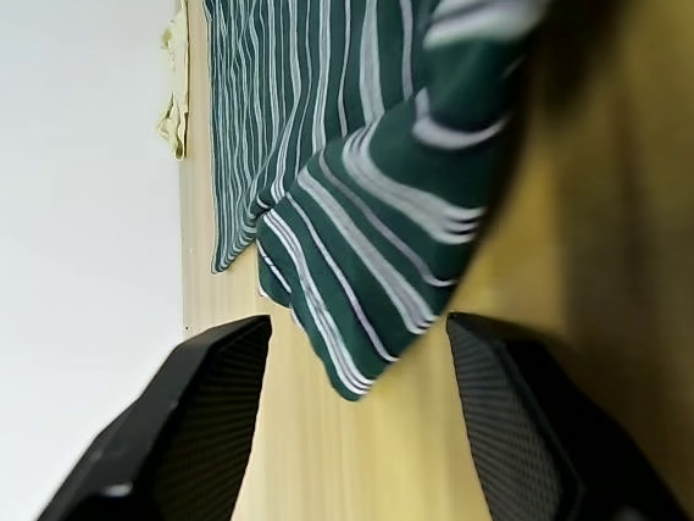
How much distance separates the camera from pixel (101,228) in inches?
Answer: 25.4 inches
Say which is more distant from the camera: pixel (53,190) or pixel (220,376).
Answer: pixel (53,190)
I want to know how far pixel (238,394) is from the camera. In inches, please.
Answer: 3.1 inches
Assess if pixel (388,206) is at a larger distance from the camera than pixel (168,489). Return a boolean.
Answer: true
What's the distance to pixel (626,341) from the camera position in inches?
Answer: 2.8 inches
